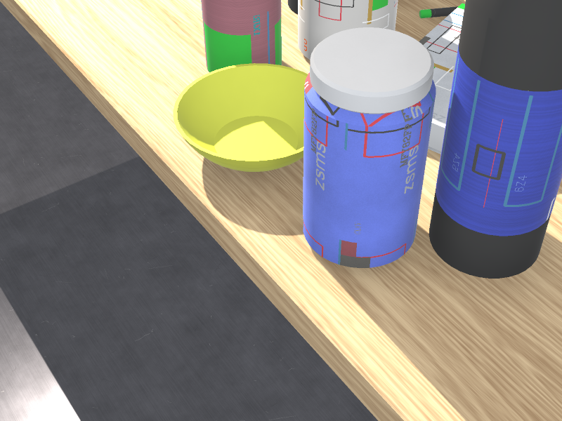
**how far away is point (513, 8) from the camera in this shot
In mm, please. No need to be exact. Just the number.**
424

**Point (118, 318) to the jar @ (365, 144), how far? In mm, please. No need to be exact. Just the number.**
1043

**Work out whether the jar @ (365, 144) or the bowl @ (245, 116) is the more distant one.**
bowl

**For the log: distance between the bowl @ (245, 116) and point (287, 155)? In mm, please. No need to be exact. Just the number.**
99

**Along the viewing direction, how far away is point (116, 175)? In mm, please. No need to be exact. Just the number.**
1717

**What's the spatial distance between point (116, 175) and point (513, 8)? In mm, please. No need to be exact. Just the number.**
1373

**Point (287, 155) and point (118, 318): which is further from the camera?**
point (118, 318)

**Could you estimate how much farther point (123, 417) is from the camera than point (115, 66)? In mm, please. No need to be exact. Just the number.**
561

